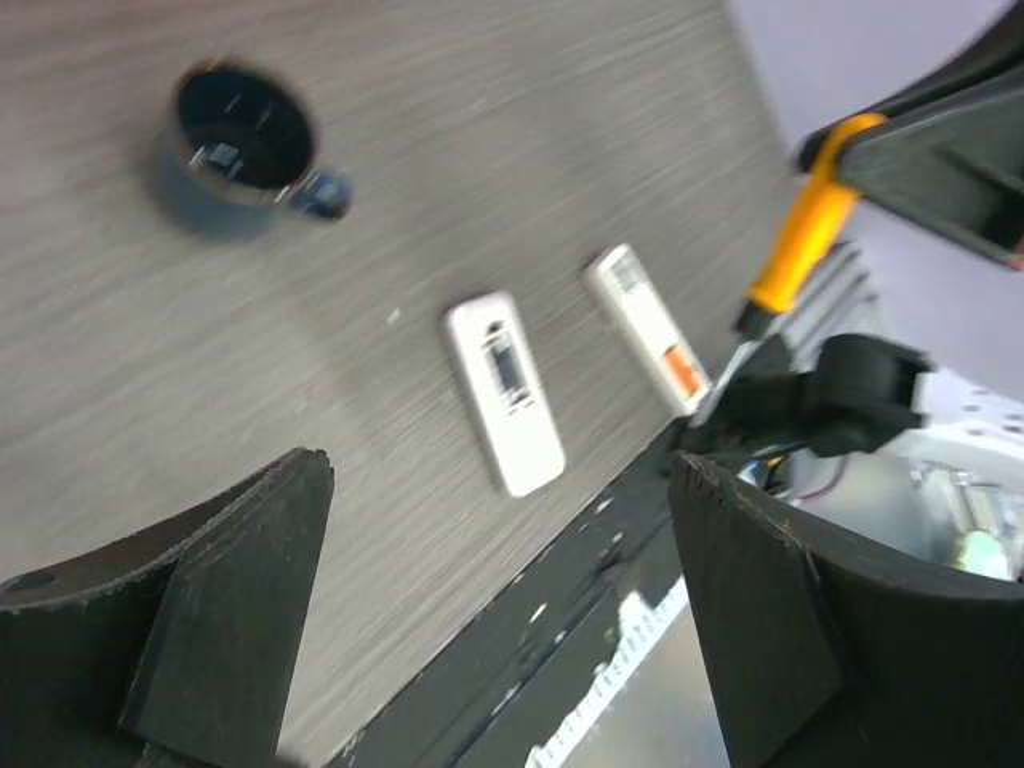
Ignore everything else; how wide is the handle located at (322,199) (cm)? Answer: 2.5 cm
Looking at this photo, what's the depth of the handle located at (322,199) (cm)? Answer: 30.2 cm
